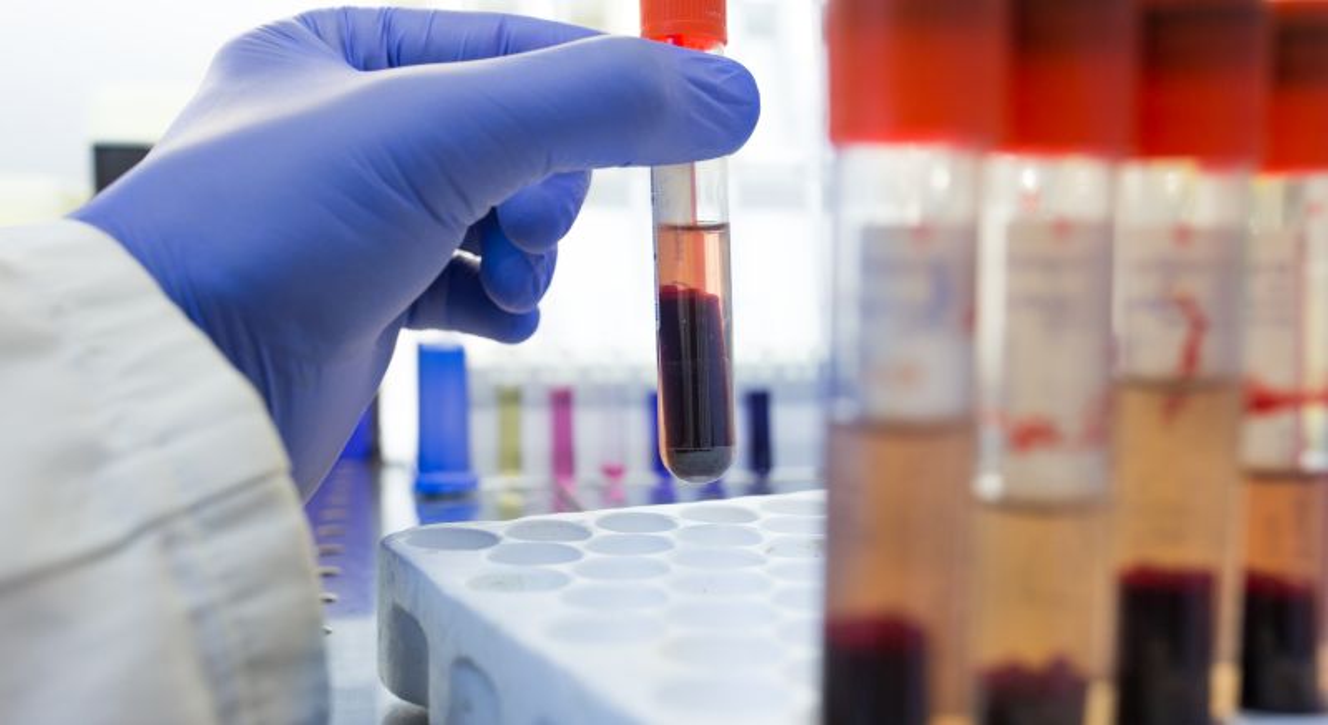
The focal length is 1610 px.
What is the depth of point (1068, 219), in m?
0.17
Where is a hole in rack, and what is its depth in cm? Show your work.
Location: (726, 695)
Opposite edges: (656, 694), (789, 697)
Size in the image = √((789 - 656)² + (697 - 694)²) = 133 px
True size ≈ 1.6 cm
Depth = focal length · true size / size in the image = 1610 · 1.6 / 133 = 19.4 cm
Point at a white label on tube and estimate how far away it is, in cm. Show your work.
Location: (1054, 360)
Opposite edges: (1051, 496), (1058, 224)
Size in the image = √((1058 - 1051)² + (496 - 224)²) = 272 px
True size ≈ 2.9 cm
Depth = focal length · true size / size in the image = 1610 · 2.9 / 272 = 17.2 cm
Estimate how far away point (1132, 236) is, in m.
0.18
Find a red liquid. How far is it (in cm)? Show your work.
Location: (694, 385)
Opposite edges: (686, 287), (701, 481)
Size in the image = √((701 - 686)² + (481 - 287)²) = 195 px
True size ≈ 3.4 cm
Depth = focal length · true size / size in the image = 1610 · 3.4 / 195 = 28.1 cm
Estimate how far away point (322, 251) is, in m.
0.24
